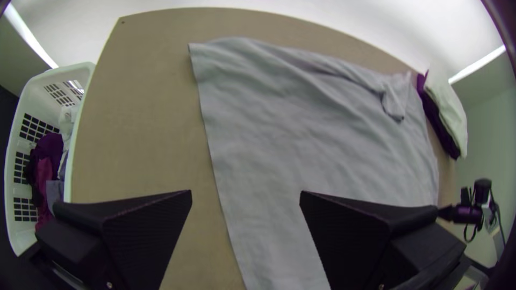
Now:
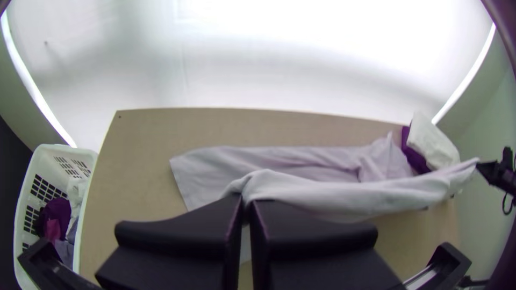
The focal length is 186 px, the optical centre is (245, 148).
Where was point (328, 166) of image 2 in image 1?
[356, 82]
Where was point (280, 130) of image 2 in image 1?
[309, 37]
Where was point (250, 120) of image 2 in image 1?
[277, 22]
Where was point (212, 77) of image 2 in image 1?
out of view
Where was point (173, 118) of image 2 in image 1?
[190, 15]
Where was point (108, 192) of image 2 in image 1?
[107, 97]
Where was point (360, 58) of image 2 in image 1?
out of view
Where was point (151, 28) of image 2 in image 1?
out of view
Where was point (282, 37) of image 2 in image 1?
out of view
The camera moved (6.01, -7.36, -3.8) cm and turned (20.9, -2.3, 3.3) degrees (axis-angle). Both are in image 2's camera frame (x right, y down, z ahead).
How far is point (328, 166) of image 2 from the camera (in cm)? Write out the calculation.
Match in image 1: (356, 82)
Lens distortion: too large to triangulate
Depth by eye: about 39.0 cm
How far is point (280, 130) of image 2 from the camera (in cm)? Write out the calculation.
Match in image 1: (309, 37)
Lens distortion: too large to triangulate
Depth by eye: about 43.0 cm
